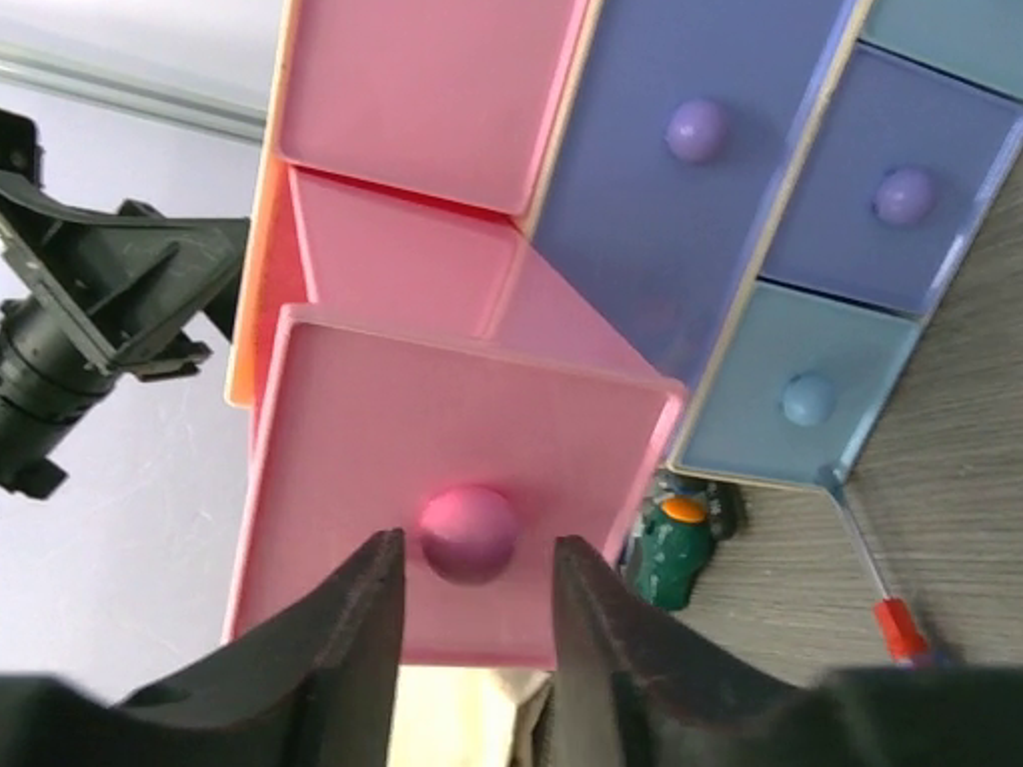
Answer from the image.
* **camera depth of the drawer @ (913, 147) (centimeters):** 26.0
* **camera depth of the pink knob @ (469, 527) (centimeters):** 14.9
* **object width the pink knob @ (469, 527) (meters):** 0.019
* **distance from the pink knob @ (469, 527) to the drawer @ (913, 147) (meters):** 0.217
